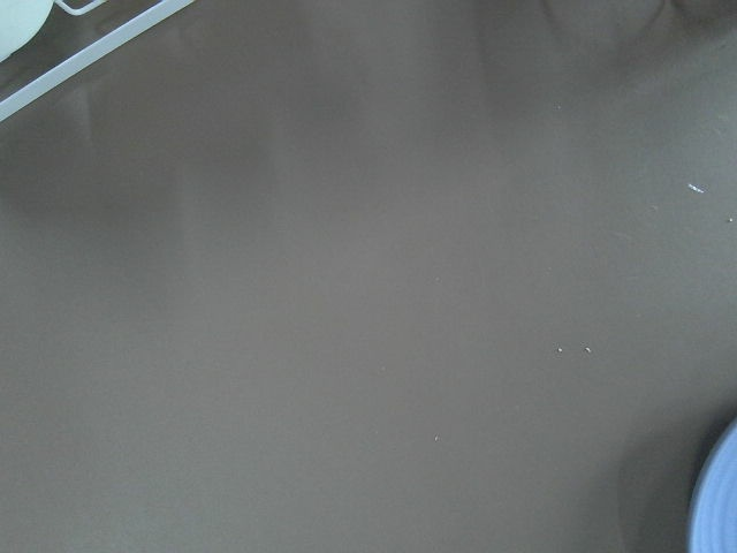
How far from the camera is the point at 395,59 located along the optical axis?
33.5cm

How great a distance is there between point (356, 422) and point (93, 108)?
25.4cm

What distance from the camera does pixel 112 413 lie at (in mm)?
328

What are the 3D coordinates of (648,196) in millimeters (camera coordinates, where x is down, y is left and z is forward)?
(-52, -175, 335)

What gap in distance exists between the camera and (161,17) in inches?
13.12

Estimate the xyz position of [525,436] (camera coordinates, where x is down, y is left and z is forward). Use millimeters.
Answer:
(97, -97, 331)

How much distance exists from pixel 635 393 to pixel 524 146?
168 mm

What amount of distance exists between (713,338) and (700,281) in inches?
1.42

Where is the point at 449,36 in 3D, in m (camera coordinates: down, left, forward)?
(-0.153, -0.051, 0.336)

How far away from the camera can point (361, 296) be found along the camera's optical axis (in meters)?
0.332

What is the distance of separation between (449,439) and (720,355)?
0.177m

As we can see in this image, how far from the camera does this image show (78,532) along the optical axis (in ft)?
1.070

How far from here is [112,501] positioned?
1.073ft

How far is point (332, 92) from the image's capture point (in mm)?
334

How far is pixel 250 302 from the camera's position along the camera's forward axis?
0.331 metres

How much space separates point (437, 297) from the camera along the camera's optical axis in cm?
33.2

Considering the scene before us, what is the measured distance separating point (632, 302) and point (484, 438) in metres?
0.125

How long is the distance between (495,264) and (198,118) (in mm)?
206
